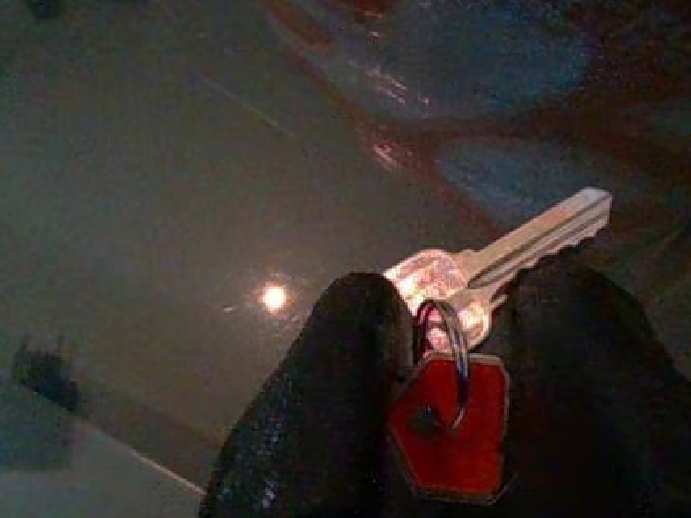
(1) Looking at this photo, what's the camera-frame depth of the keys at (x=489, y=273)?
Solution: 3.9 in.
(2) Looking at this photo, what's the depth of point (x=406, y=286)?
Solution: 3.9 in.
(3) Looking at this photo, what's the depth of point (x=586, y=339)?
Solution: 2.9 in.
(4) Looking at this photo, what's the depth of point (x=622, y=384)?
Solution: 2.6 in.
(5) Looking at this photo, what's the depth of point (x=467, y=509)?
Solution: 3.2 in.
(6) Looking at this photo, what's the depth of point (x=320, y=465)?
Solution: 2.5 in.
